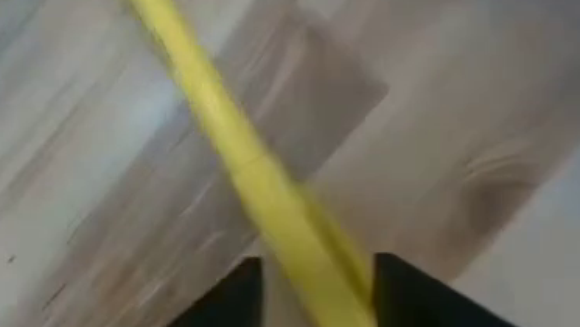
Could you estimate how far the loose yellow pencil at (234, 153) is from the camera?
127mm or so.

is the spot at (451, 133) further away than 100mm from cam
Yes

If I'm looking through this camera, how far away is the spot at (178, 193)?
The camera is 127mm from the spot at (178, 193).

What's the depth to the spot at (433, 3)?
Roughly 133mm.

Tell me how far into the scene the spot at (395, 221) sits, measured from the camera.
Somewhere near 130mm.

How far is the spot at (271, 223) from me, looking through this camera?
Estimated at 126mm.

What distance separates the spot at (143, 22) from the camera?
Around 128mm.

